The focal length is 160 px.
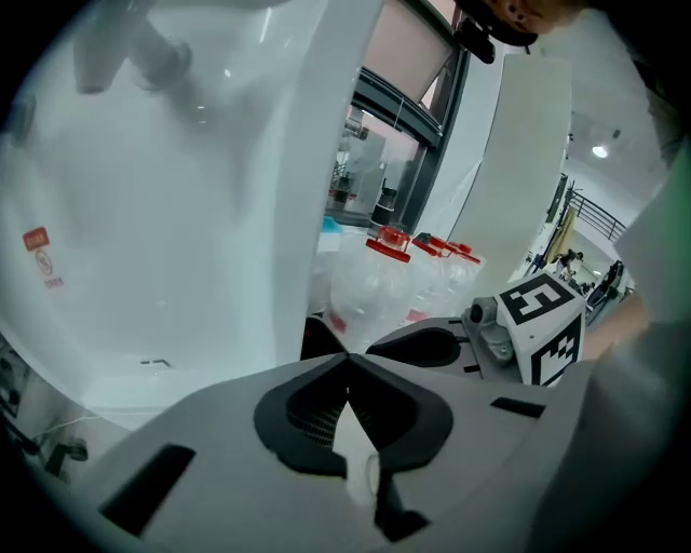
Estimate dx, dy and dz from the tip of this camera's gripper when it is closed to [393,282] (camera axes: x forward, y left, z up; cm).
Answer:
(30.5, -12.2, 2.9)

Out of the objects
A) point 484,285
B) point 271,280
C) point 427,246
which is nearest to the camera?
point 271,280

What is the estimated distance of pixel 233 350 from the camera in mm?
122

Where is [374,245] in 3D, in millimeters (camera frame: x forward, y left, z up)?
(366, -70, 63)

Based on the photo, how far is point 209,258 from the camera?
0.078 meters

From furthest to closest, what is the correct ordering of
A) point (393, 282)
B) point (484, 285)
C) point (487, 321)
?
point (484, 285) → point (393, 282) → point (487, 321)

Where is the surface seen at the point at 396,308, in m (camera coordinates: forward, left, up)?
(0.438, -0.148, -0.099)

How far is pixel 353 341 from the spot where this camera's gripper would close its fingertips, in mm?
413

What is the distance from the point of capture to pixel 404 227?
1.134 metres

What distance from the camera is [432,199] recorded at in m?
0.959

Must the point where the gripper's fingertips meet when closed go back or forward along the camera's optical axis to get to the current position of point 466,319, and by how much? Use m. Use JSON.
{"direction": "forward", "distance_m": 0.031}

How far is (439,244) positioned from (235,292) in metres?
0.670

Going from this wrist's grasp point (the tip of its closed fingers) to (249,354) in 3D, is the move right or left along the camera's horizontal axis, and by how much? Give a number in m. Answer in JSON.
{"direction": "left", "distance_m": 0.095}

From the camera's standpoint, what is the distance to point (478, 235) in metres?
0.738

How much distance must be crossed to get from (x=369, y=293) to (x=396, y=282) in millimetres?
77

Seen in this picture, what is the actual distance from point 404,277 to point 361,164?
0.871 meters

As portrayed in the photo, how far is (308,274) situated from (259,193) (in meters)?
0.054

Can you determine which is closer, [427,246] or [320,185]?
[320,185]

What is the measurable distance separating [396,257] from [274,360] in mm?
311

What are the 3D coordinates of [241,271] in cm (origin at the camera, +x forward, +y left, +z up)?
(8.9, 6.2, 0.1)

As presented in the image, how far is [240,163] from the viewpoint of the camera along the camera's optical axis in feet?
0.192

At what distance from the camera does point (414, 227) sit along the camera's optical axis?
3.560ft

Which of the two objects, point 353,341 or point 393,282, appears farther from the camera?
point 353,341

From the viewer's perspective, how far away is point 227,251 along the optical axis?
0.080 meters

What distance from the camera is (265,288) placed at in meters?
0.096

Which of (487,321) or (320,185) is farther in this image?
(487,321)

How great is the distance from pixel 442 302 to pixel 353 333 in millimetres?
440
